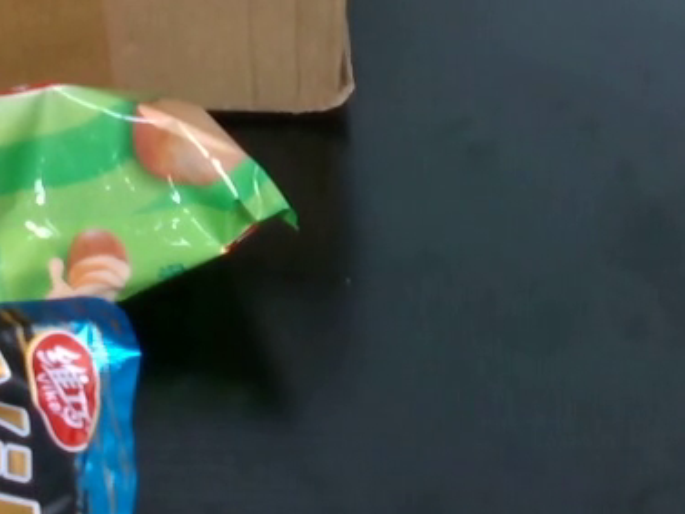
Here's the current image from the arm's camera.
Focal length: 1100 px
- Checking: how far is the green bag seen at 0,206 from my camera right now (inches)? Don't guess: give can't see it if it isn't shown.
= 15
- What is the depth value of point 551,48 (inches)?
= 22
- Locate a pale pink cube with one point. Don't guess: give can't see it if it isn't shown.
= can't see it
- What's the z-distance of point 317,494 from the camera (inches)?
= 14
